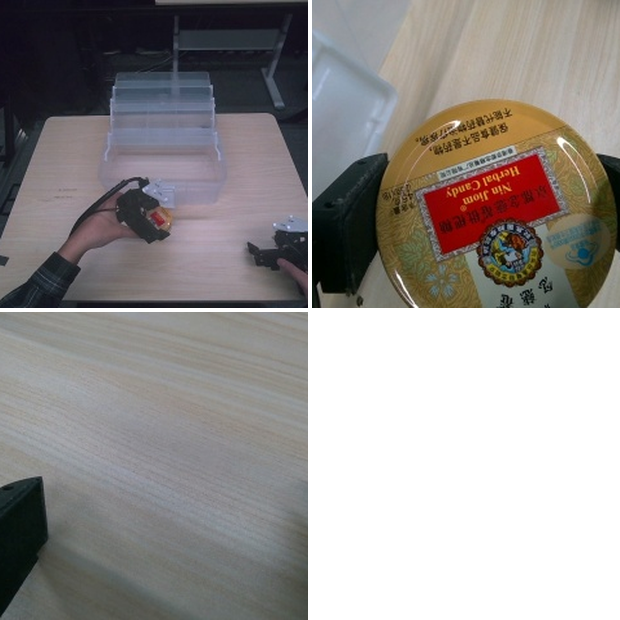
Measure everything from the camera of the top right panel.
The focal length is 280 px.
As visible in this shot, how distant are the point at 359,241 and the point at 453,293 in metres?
0.028

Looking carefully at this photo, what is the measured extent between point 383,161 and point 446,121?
0.084ft

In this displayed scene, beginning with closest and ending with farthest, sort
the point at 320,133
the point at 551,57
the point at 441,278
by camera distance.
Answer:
the point at 441,278
the point at 320,133
the point at 551,57

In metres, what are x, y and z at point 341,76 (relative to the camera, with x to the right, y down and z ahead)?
(-0.055, -0.034, 0.123)

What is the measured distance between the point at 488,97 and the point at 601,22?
115mm

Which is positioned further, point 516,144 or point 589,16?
point 589,16

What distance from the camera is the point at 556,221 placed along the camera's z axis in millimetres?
77

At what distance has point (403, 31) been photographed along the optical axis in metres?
0.212

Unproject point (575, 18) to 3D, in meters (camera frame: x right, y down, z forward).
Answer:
(0.087, -0.108, 0.223)

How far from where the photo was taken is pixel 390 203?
78 mm

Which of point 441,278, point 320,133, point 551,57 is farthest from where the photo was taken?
point 551,57

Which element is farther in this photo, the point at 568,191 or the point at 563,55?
the point at 563,55

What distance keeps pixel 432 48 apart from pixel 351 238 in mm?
173

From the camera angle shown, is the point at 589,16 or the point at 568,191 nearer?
the point at 568,191

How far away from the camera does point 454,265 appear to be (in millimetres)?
75

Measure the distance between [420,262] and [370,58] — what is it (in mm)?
173

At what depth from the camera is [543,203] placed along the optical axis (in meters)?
0.078

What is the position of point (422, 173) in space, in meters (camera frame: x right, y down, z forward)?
(-0.012, 0.005, 0.078)

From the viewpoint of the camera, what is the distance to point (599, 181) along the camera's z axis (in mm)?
80

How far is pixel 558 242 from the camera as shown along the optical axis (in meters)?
0.076

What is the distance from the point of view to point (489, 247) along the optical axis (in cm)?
7.6

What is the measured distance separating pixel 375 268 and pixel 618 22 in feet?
0.832

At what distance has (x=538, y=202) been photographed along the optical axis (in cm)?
7.8
